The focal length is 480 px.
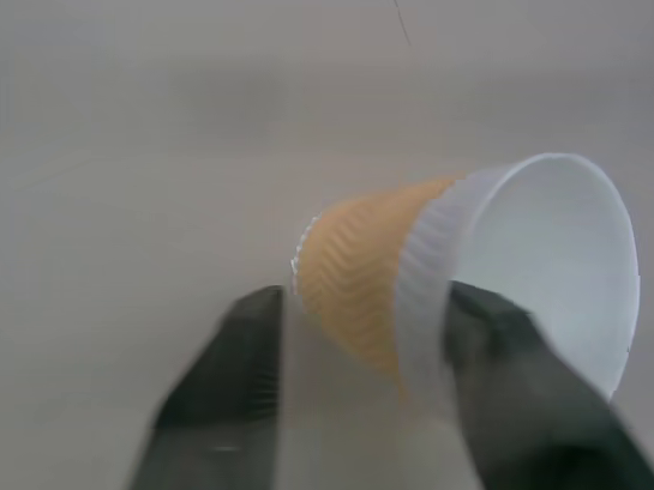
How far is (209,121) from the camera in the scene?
0.158 m

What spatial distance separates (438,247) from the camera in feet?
0.283

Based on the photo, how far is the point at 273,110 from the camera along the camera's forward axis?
0.170 meters

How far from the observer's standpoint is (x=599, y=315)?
0.382 ft

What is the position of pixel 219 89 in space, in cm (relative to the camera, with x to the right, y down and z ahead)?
(-3.7, -5.3, 16.0)

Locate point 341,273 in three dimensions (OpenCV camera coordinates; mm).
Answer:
(3, 7, 118)

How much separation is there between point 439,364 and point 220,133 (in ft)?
0.370

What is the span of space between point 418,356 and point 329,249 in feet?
0.160

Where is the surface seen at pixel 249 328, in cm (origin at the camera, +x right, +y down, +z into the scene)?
(-1.2, 1.3, 7.3)

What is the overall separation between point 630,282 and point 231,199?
4.72 inches

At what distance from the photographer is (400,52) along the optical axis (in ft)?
0.638

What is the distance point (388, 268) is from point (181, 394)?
0.048 meters

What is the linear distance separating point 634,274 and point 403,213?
0.213ft

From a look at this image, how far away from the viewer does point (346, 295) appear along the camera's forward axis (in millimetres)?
114

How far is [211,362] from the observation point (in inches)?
2.70

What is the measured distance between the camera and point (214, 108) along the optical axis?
0.159 m

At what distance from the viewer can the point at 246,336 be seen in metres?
0.072

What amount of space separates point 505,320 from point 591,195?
0.174ft
